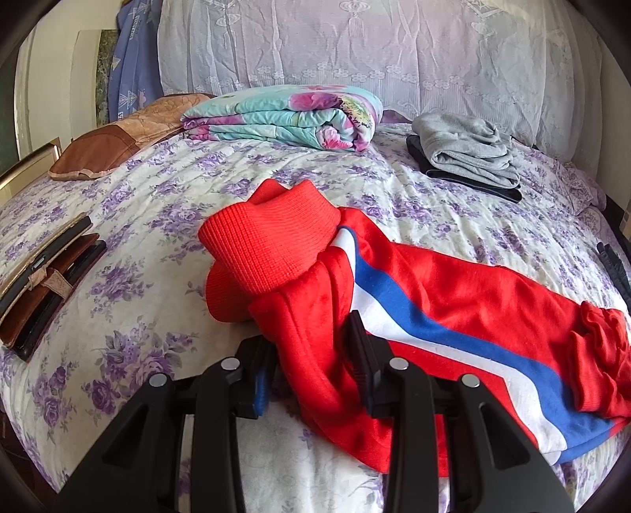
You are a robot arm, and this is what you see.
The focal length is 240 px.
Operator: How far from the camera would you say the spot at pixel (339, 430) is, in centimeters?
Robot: 8.1cm
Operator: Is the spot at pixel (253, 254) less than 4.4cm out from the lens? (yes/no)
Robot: no
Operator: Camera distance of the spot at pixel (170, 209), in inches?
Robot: 8.8in
